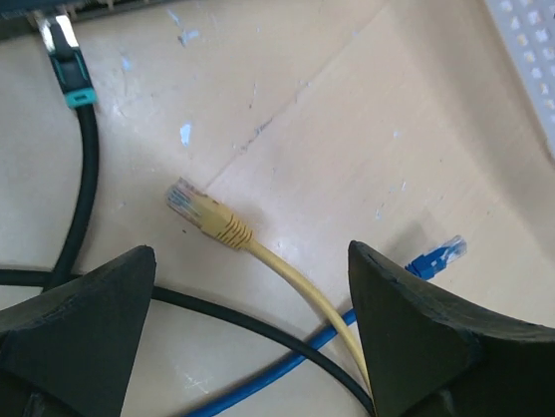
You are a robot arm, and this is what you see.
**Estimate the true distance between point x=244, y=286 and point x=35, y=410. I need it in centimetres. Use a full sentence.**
The vector from point x=244, y=286 to point x=35, y=410 has a length of 12 cm.

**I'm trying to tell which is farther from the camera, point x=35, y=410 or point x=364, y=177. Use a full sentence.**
Checking point x=35, y=410 against point x=364, y=177, the farther from the camera turns out to be point x=364, y=177.

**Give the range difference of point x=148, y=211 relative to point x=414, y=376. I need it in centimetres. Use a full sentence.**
Along the optical axis, point x=148, y=211 is offset behind point x=414, y=376 by 8 cm.

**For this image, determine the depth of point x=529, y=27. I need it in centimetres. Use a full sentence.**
Measured from the camera, point x=529, y=27 is 21 cm away.

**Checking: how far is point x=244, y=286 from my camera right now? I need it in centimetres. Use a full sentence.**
The depth of point x=244, y=286 is 19 cm.

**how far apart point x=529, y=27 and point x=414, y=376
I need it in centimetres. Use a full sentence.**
Point x=529, y=27 and point x=414, y=376 sit about 20 cm from each other.

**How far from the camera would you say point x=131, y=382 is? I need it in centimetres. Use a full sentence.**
Point x=131, y=382 lies at roughly 17 cm from the camera.

